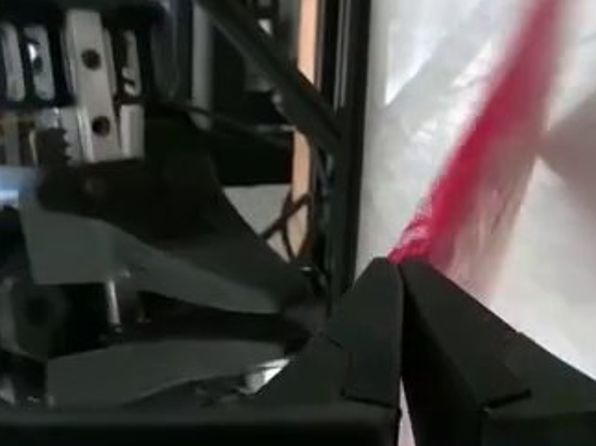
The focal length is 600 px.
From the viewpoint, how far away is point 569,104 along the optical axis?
220 mm

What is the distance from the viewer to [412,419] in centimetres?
9.4

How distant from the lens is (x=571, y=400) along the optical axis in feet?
0.189

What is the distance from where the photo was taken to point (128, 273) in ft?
0.550

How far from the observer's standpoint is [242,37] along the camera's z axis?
1.279ft

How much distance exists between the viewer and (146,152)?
195mm

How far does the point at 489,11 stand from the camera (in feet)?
0.869

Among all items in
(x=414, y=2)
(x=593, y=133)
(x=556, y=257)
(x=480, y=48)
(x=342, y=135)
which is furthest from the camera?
(x=342, y=135)

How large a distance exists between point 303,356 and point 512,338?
0.026 metres

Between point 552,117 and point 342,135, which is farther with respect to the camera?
point 342,135

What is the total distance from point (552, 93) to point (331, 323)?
0.190 metres

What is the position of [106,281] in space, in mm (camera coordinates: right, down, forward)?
(-52, 16, 171)

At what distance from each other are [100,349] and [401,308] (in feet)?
0.387

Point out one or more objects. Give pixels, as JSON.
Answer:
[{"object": "bag", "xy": [421, 234]}]

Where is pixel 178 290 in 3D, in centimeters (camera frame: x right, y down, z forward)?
(-3.1, 1.7, 16.1)

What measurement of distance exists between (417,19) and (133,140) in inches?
8.00

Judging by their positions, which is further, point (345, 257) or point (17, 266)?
point (345, 257)

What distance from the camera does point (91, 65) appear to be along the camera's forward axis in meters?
0.187
